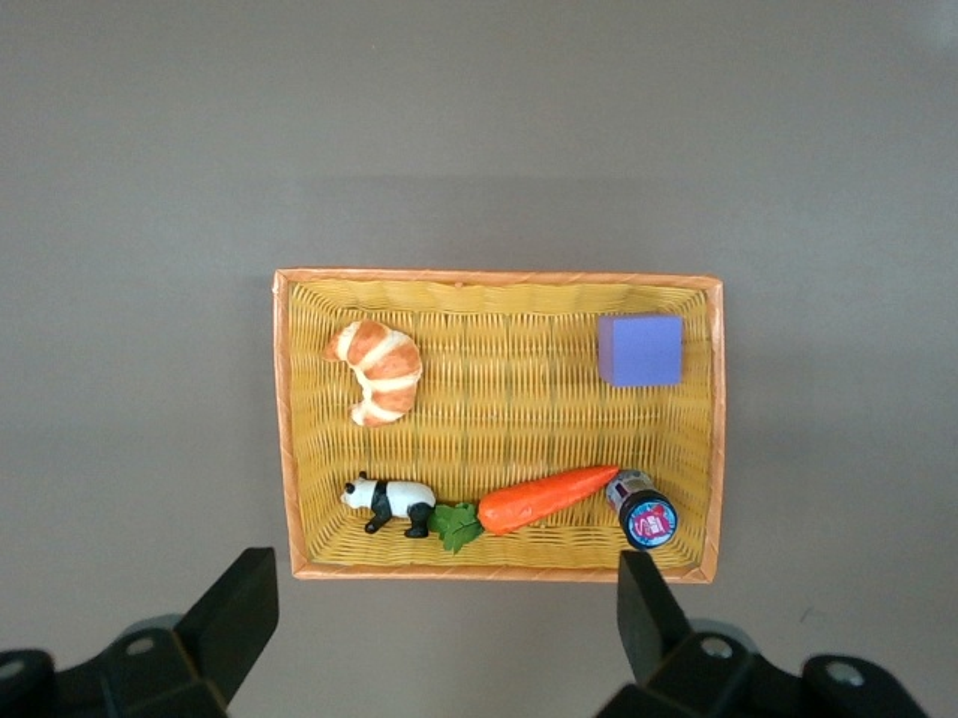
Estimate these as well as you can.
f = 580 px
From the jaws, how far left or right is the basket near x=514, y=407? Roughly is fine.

right: 4 cm

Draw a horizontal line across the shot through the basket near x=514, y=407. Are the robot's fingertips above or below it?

below

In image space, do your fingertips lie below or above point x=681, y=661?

above

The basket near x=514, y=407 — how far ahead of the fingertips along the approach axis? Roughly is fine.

41 cm

